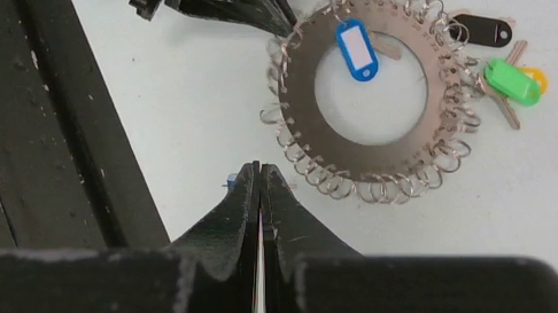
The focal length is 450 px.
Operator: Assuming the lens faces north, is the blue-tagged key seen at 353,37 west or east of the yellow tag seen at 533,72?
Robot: West.
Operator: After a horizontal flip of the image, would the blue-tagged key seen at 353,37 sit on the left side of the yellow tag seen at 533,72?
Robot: No.
